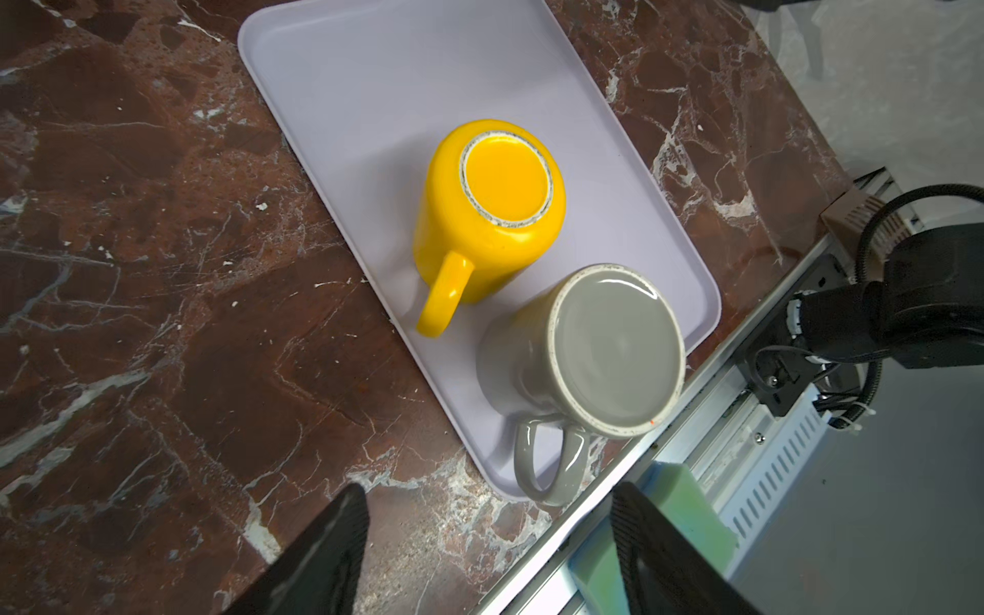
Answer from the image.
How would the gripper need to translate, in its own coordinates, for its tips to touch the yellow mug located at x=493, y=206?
4 millimetres right, 52 millimetres up and 115 millimetres forward from the fingertips.

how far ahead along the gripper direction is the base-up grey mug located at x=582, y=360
Something like 66 millimetres.

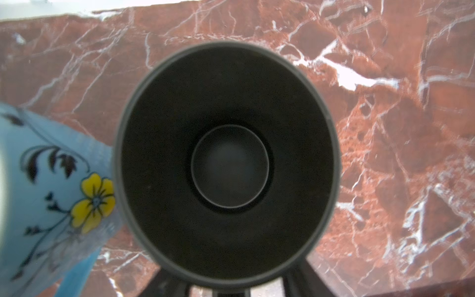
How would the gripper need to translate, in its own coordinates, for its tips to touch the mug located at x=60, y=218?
63 millimetres left, 39 millimetres up and 17 millimetres back from the fingertips.

